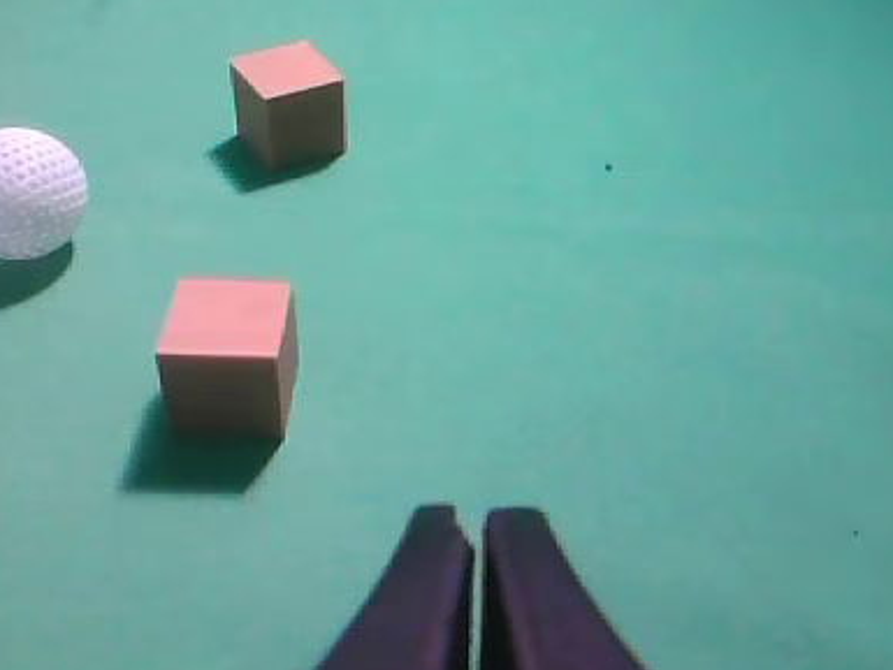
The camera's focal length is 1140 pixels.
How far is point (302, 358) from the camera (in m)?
0.326
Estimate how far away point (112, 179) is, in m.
0.390
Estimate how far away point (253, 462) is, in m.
0.294
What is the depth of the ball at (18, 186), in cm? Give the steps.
Physical span ≈ 3.9 cm
Endpoints: (18, 128), (18, 258)
Span in pixels = 258 - 128 = 130 px
Distance from the camera = focal length · physical span / span in pixels = 1140 · 3.9 / 130 = 34.2 cm
